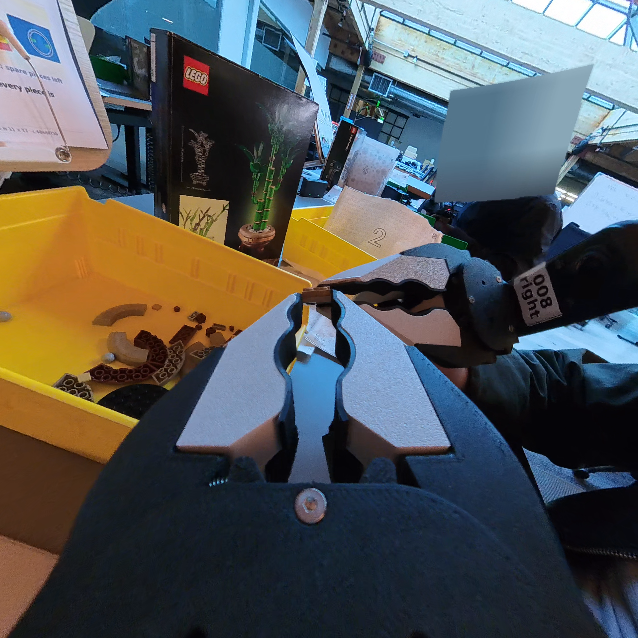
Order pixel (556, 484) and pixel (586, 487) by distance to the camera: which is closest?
pixel (556, 484)
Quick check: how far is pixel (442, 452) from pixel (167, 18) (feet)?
20.2
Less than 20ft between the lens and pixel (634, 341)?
Yes.
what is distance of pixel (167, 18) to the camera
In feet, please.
12.6
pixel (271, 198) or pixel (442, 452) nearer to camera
pixel (442, 452)
